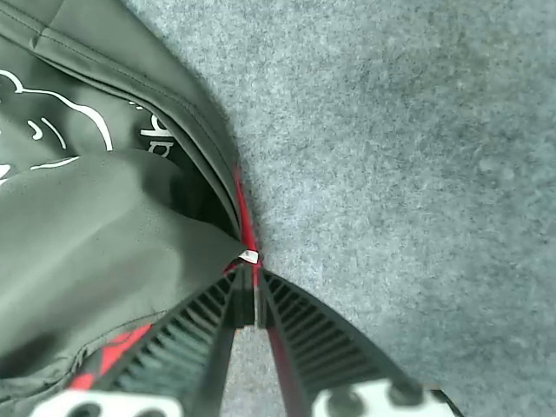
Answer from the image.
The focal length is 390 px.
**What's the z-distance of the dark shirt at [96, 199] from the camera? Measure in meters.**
Depth: 0.171 m.

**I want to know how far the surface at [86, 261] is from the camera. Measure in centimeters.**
Estimated at 16.8 cm.

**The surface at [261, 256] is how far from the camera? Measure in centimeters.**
The camera is 24.6 cm from the surface at [261, 256].

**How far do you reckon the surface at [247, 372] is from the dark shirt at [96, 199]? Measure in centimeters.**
Estimated: 15.4 cm.

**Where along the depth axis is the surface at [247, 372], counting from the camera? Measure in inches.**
10.2 in.

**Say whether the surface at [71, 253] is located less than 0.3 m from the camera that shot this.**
yes

